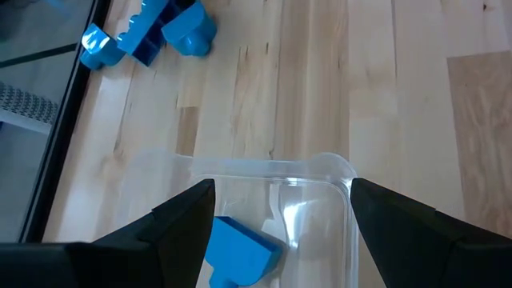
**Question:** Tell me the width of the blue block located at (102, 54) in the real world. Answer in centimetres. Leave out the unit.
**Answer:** 6.2

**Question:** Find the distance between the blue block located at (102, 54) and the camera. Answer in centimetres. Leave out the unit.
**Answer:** 38.4

